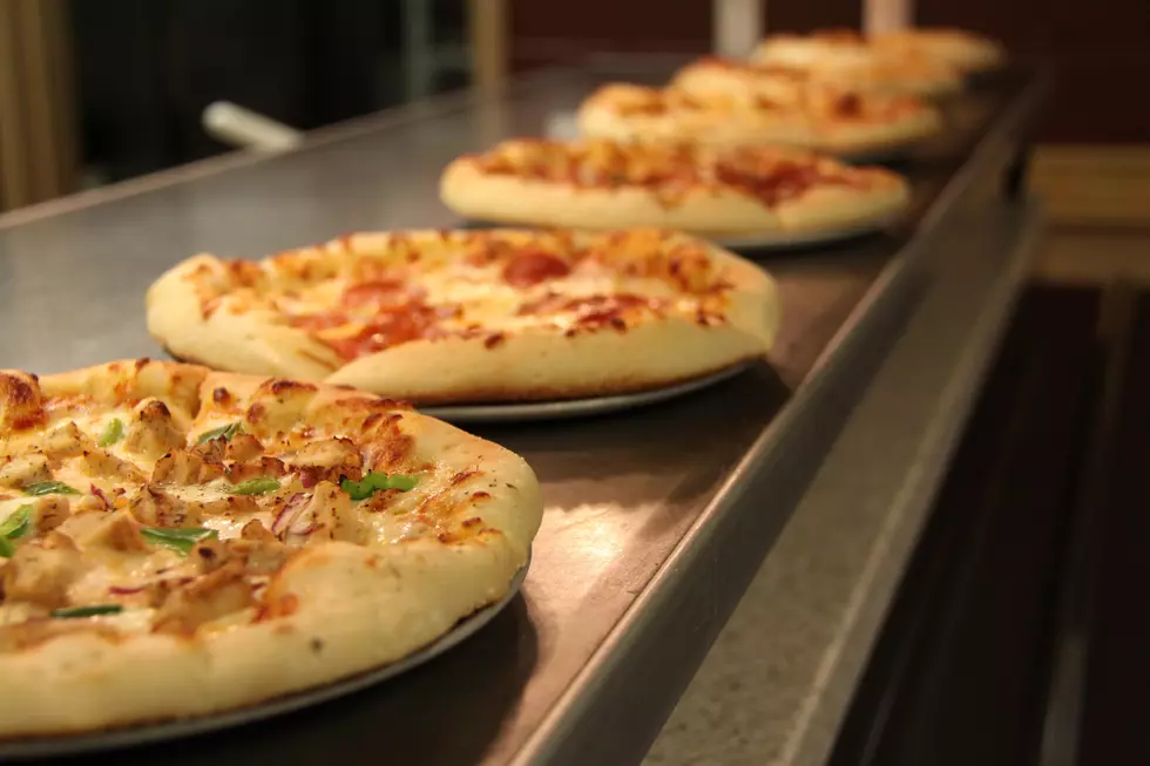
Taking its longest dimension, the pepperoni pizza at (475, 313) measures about 312 millimeters.
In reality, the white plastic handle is 32 millimeters wide.
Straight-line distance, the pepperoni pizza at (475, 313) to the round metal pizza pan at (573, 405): 134 millimeters.
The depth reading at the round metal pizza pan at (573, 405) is 1075 millimeters.
